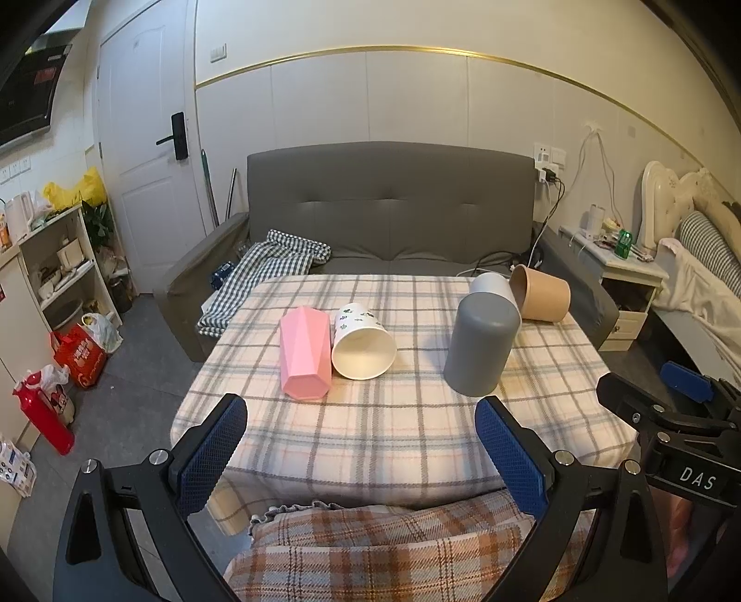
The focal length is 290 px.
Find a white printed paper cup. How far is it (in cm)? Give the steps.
Location: (364, 341)
Edge pixels: (361, 380), (368, 310)
Apparent size = √((368 − 361)² + (380 − 310)²) = 70 px
Actual size ≈ 8.3 cm
Depth = focal length × actual size ÷ apparent size = 290 × 8.3 ÷ 70 = 34.4 cm
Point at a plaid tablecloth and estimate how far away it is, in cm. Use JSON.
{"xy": [408, 417], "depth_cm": 28.2}
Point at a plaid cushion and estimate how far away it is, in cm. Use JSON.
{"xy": [385, 551], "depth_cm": 12.4}
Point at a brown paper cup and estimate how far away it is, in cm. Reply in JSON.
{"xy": [542, 299], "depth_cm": 36.2}
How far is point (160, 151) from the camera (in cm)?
102.7
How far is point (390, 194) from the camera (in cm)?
97.5
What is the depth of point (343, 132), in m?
0.963
